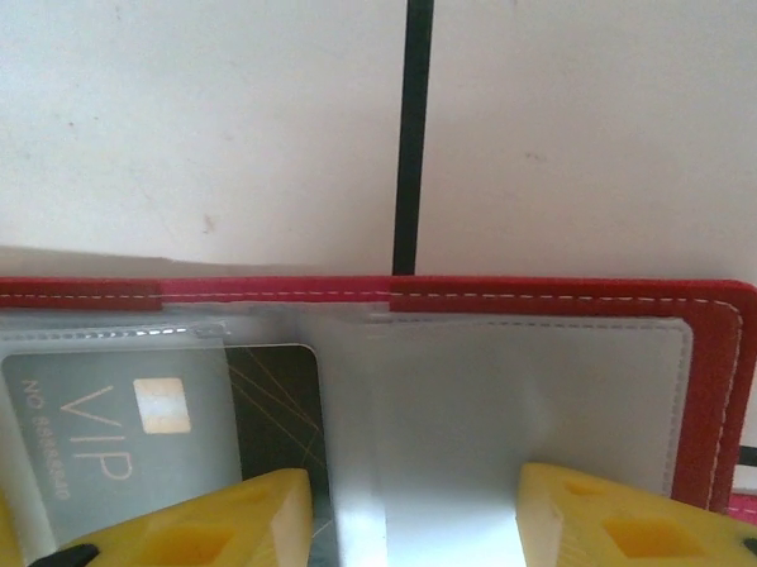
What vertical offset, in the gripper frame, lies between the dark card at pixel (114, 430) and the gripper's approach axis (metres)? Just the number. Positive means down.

-0.010

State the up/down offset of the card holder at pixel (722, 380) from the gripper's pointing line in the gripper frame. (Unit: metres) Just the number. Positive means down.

-0.026

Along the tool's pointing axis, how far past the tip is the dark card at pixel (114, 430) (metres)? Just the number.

0.006

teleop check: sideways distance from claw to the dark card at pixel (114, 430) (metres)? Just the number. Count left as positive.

0.057

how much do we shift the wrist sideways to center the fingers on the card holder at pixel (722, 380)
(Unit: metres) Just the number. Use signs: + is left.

-0.050

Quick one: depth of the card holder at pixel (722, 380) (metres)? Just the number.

0.081

